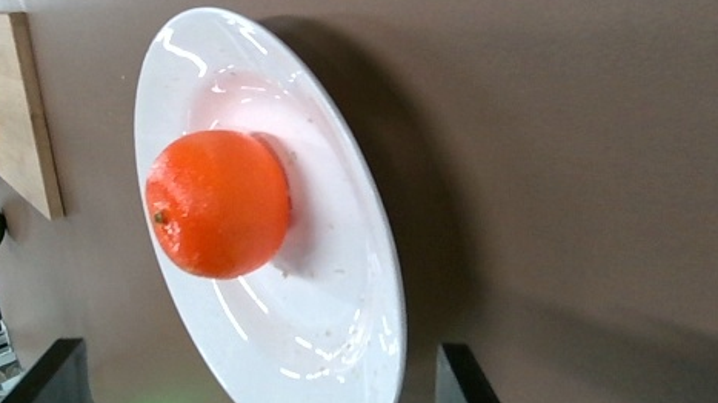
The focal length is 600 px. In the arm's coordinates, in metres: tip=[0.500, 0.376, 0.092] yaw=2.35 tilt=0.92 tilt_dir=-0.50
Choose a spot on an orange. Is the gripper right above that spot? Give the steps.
Orange: pixel (216, 183)
Where the gripper would land: (480, 242)
Error right in the image ≈ -0.105 m
Error up in the image ≈ 0.003 m
Image right, in the arm's axes = (cos(yaw), sin(yaw)) = (cos(2.35), sin(2.35)) = (-0.703, 0.711)
Image up, in the arm's axes = (-sin(yaw), cos(yaw)) = (-0.711, -0.703)
Move = error right × image right + error up × image up = -0.105 × (-0.703, 0.711) + 0.003 × (-0.711, -0.703) = (0.072, -0.077) m
New position = tip + move = (0.500, 0.376) + (0.072, -0.077) = (0.572, 0.299) m
Distance to move = √(0.072² + (-0.077)²) = 0.105 m
Lined up (within 0.02 m)? 0.105 ≥ 0.02, so no
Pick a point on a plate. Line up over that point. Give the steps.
Plate: pixel (300, 337)
Where the gripper would land: (480, 242)
Error right in the image ≈ -0.097 m
Error up in the image ≈ -0.097 m
Image right, in the arm's axes = (cos(yaw), sin(yaw)) = (cos(2.35), sin(2.35)) = (-0.703, 0.711)
Image up, in the arm's axes = (-sin(yaw), cos(yaw)) = (-0.711, -0.703)
Move = error right × image right + error up × image up = -0.097 × (-0.703, 0.711) + (-0.097) × (-0.711, -0.703) = (0.137, -0.001) m
New position = tip + move = (0.500, 0.376) + (0.137, -0.001) = (0.637, 0.375) m
Distance to move = √(0.137² + (-0.001)²) = 0.137 m
Already lined up (within 0.02 m)? 0.137 ≥ 0.02, so no
